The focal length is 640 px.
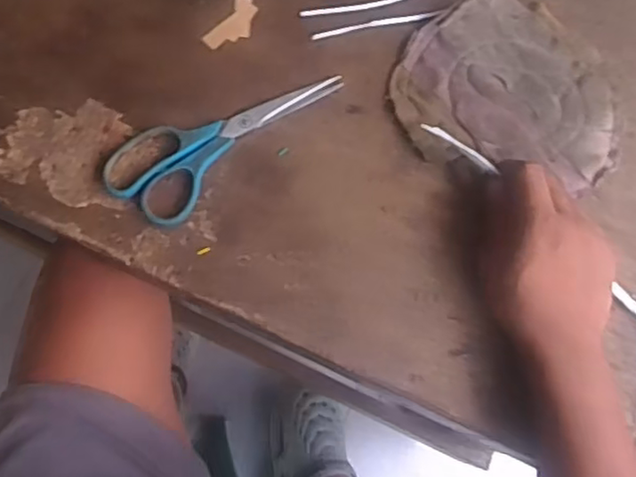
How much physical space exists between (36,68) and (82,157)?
0.09 metres

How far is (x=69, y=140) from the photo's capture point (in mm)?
488

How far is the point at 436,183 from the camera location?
20.41 inches

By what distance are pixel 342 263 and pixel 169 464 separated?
9.79 inches

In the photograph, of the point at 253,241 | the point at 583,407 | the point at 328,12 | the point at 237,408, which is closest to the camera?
the point at 583,407

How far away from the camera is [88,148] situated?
0.49 metres

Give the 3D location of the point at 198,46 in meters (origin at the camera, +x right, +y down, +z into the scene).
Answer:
(-0.100, -0.160, 0.516)

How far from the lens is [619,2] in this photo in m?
0.58

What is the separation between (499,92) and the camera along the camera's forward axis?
53.5cm

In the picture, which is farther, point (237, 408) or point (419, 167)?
point (237, 408)

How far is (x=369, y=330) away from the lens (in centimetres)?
49.2

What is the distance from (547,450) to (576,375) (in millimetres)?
54

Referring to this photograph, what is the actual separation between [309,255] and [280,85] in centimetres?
14.5

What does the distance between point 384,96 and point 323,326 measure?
0.636 ft

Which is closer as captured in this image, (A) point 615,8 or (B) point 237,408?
(A) point 615,8

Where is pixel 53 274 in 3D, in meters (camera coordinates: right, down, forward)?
(-0.249, 0.034, 0.577)

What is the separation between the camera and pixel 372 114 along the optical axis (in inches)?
20.63

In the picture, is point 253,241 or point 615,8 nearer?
point 253,241

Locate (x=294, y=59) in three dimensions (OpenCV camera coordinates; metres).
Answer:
(-0.021, -0.151, 0.531)

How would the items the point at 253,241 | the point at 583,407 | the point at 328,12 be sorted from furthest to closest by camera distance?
the point at 328,12 > the point at 253,241 > the point at 583,407

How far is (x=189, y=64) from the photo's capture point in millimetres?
511

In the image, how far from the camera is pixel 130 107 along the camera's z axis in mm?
498

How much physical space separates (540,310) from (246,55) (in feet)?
0.98
